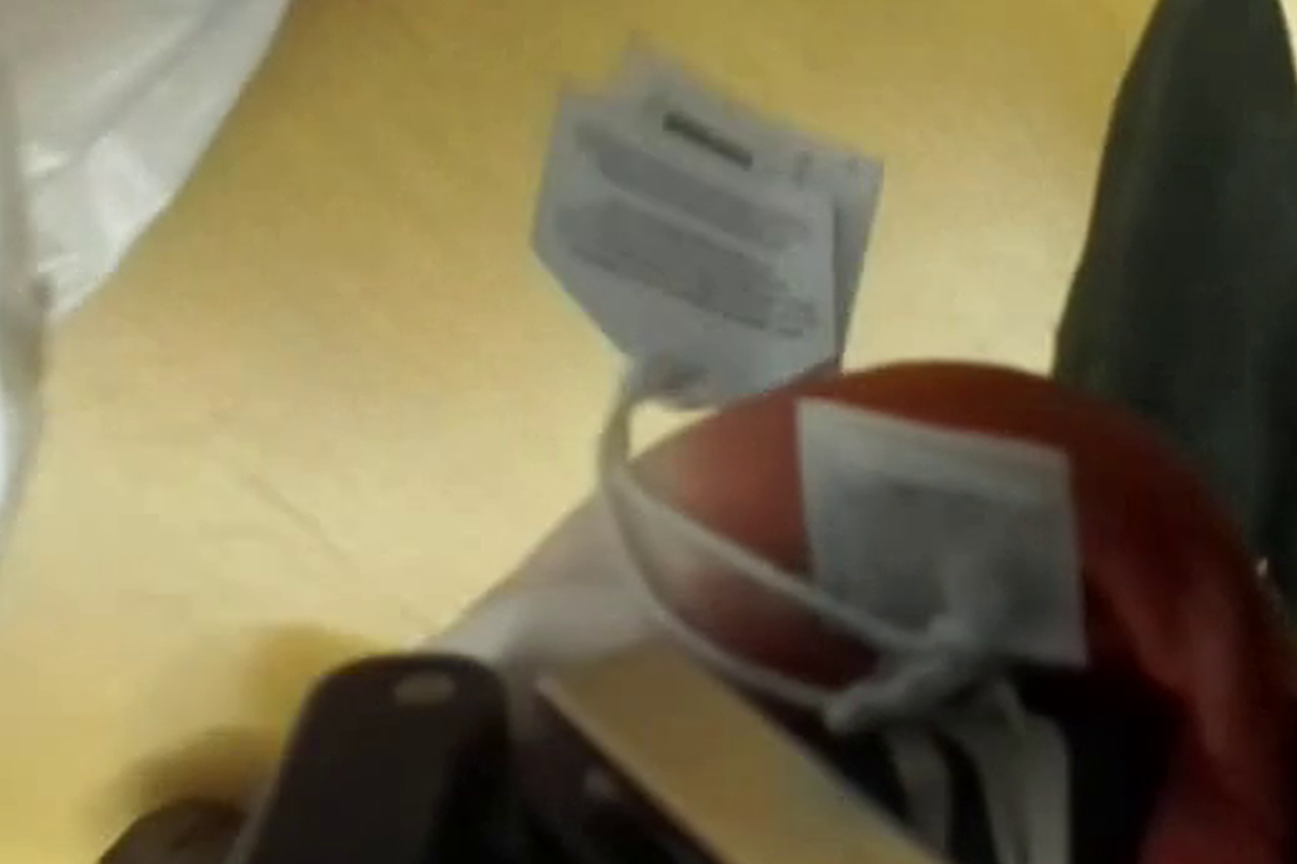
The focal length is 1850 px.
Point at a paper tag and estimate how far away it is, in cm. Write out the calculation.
Location: (933, 502)
Edges: (805, 506), (1079, 561)
Apparent size = sqrt((1079 - 805)^2 + (561 - 506)^2) = 279 px
Real size: about 1.9 cm
Distance = focal length * real size / apparent size = 1850 * 1.9 / 279 = 12.6 cm
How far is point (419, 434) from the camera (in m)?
0.340
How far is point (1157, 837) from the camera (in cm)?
10.4
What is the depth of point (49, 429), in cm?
34.0
